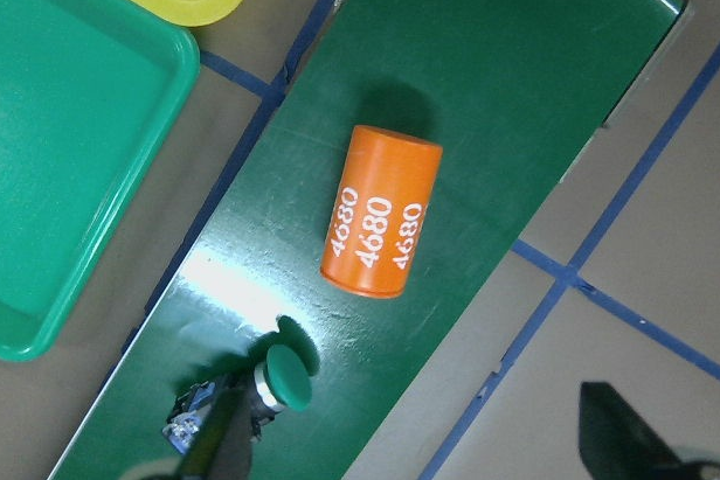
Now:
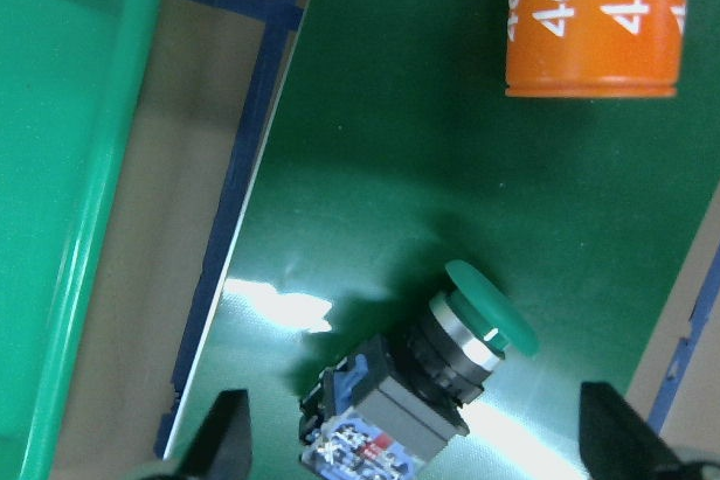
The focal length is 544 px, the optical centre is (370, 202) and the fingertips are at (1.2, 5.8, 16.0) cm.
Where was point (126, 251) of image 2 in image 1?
[138, 217]
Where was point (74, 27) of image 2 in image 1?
[144, 73]
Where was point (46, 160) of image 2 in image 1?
[103, 145]
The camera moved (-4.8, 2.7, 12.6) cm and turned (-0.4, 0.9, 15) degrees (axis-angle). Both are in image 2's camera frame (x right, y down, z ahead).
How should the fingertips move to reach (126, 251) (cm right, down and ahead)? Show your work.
In image 1: (138, 217)
Lens distortion: small
Corrected for the turn = (138, 217) rotated by (0.4, -0.9, -15) degrees = (139, 274)
Disparity in y = 274 − 251 = 23 px
Pixels from centre = 274 − 202 = 72 px
Depth = (focal length × move down − pixels from centre × move ahead) / disparity = (544 × 2.7 − 72 × 12.6) / 23 = (1468.8 − 907.2) / 23 = 561.6 / 23 = 24.4 cm
Right of the camera = (x − centre x) × depth / focal length = (126 − 370) × 24.4 / 544 = -10.9 cm
Down from the camera = (y − centre y) × depth / focal length = (251 − 202) × 24.4 / 544 = 2.2 cm
From the fingertips = (right, down, depth) − fingertips = (-10.9, 2.2, 24.4) − (1.2, 5.8, 16.0) = (-12.1, -3.6, 8.4) cm
Is that point where the fingertips would close? no
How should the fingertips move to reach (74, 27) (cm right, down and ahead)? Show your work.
In image 1: (144, 73)
Lens distortion: small
Corrected for the turn = (144, 73) rotated by (0.4, -0.9, -15) degrees = (107, 133)
Disparity in y = 133 − 27 = 106 px
Pixels from centre = 133 − 202 = -69 px
Depth = (focal length × move down − pixels from centre × move ahead) / disparity = (544 × 2.7 − (-69) × 12.6) / 106 = (1468.8 − (-869.4)) / 106 = 2338.2 / 106 = 22.1 cm
Right of the camera = (x − centre x) × depth / focal length = (74 − 370) × 22.1 / 544 = -12.0 cm
Down from the camera = (y − centre y) × depth / focal length = (27 − 202) × 22.1 / 544 = -7.1 cm
From the fingertips = (right, down, depth) − fingertips = (-12.0, -7.1, 22.1) − (1.2, 5.8, 16.0) = (-13.2, -12.9, 6.1) cm
Is that point where the fingertips would close? no
